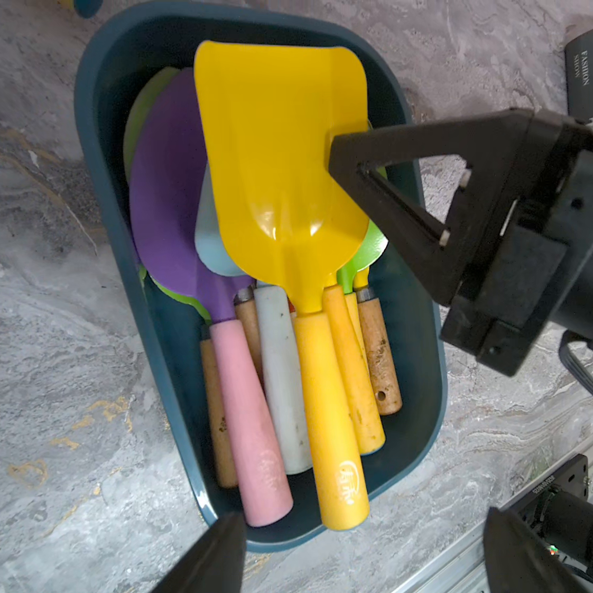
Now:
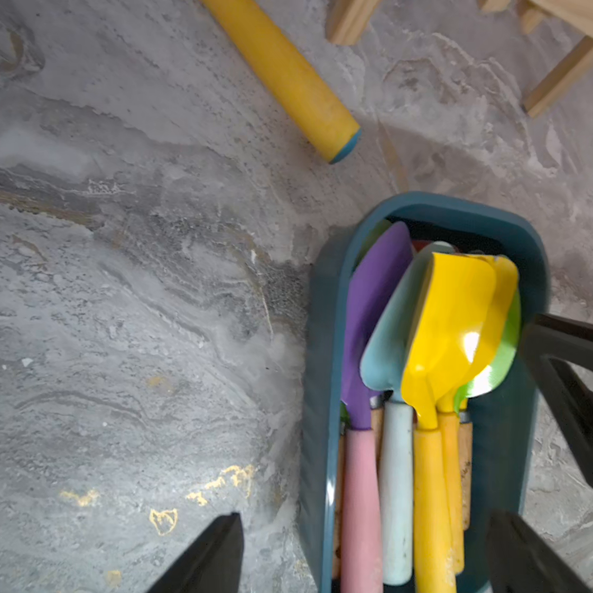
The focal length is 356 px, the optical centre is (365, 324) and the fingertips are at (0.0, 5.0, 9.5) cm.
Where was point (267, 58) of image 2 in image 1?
out of view
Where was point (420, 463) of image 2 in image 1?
[304, 347]
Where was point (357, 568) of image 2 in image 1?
[243, 464]
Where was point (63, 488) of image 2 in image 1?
out of view
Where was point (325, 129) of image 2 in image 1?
out of view
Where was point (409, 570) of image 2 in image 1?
[309, 456]
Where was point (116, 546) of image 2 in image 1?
out of view
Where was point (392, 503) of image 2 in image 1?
[275, 394]
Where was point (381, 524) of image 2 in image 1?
[270, 416]
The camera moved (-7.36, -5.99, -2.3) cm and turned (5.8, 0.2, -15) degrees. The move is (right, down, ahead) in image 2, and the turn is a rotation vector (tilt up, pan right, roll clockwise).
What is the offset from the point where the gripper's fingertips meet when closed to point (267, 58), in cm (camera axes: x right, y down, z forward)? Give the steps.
Match in image 1: out of view, so can't triangulate
Depth by eye ~ 17.4 cm
Right of the camera ~ -4.8 cm
Down from the camera ~ -12.2 cm
From the fingertips = (right, down, depth) - fingertips = (-4.8, -12.2, 17.4) - (0.0, 5.0, 9.5) = (-4.8, -17.2, 7.9) cm
Between the fingers? no
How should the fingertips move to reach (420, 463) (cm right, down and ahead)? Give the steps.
Match in image 1: (304, 347)
Lens distortion: small
Without the rotation = (304, 347) rotated by (-5.8, -0.2, 15) degrees = (294, 366)
Parallax in x = 294 - 420 = -126 px
Pixels from centre = 294 - 365 = -71 px
Depth = (focal length * move right - pixels from centre * move ahead) / parallax = (356 * (-7.36) - (-71) * (-2.3)) / (-126) = (-2620.16 - 163.3) / (-126) = -2783.46 / (-126) = 22.1 cm
Right of the camera ~ 3.5 cm
Down from the camera ~ 8.1 cm
From the fingertips = (right, down, depth) - fingertips = (3.5, 8.1, 22.1) - (0.0, 5.0, 9.5) = (3.5, 3.1, 12.6) cm
Between the fingers? no
